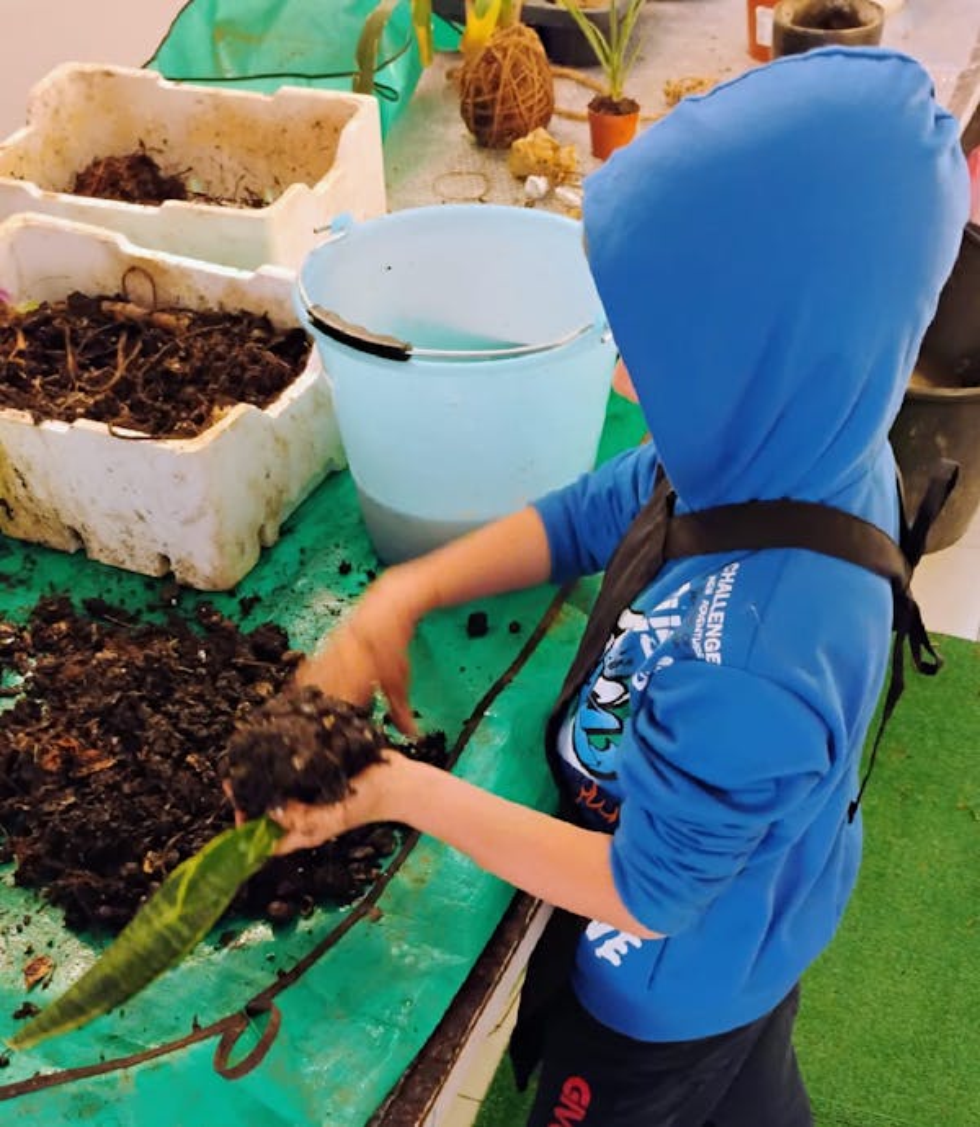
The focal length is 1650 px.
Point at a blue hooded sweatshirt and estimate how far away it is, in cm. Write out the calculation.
Location: (750, 407)
Edge pixels: (685, 1036), (807, 56)
Apparent span = √((807 − 685)² + (1036 − 56)²) = 988 px
True span ≈ 64.8 cm
Depth = focal length × true span / apparent span = 1650 × 64.8 / 988 = 108.2 cm
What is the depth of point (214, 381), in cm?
157.1
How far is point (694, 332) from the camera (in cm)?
105.7
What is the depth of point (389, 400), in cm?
141.1
